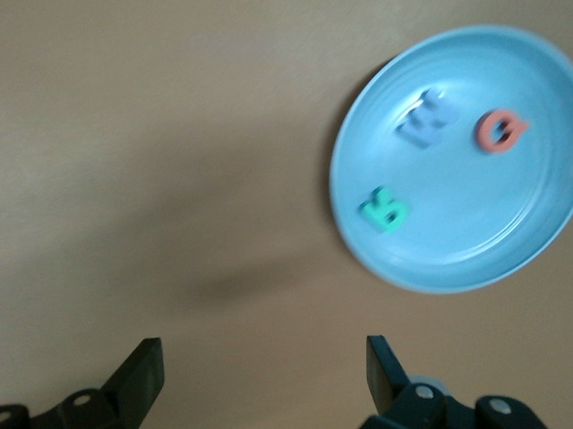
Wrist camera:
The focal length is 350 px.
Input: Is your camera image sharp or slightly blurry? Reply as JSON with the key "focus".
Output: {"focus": "slightly blurry"}
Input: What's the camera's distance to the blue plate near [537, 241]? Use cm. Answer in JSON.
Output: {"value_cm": 28.0}
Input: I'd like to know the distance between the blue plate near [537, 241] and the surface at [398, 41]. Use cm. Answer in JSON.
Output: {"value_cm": 19.5}
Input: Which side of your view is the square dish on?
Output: The dish is round, not square, and it's on the right side of my view.
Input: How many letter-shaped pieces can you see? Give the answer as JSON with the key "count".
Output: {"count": 3}
